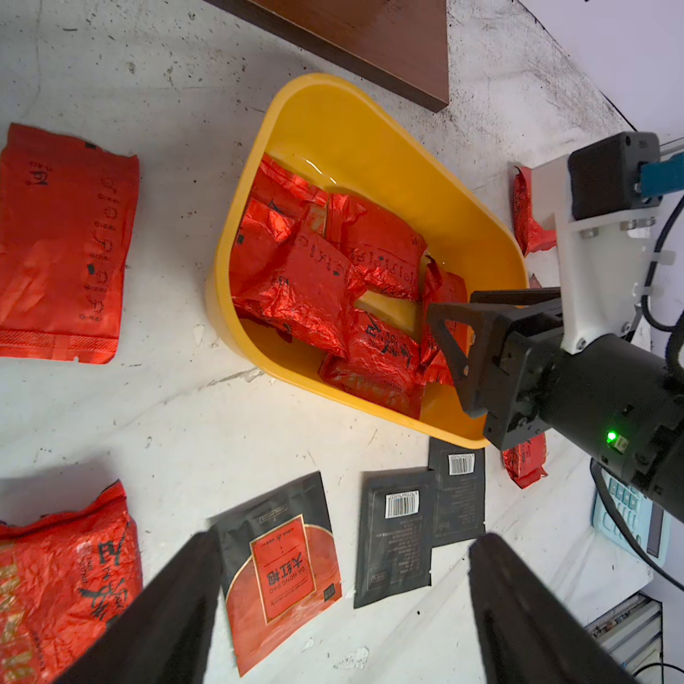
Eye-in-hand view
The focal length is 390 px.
How far left or right, up or down, and forward or back must the fingertips move to reach the yellow box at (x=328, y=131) in m? Round it. -> left: 0.01 meters, up: 0.09 meters, forward: 0.21 meters
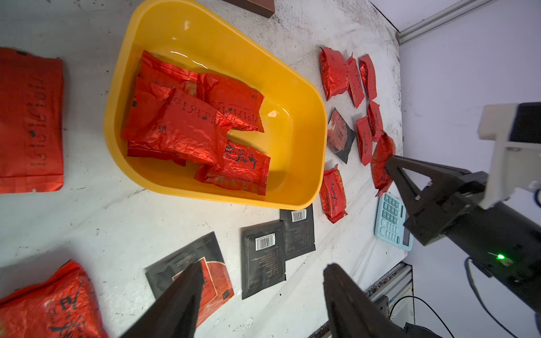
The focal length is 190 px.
How far left or right, up or down, and forward or back must the fingertips move to reach the yellow box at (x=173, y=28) in m? Round it. -> left: 0.09 meters, up: 0.12 meters, forward: 0.16 meters
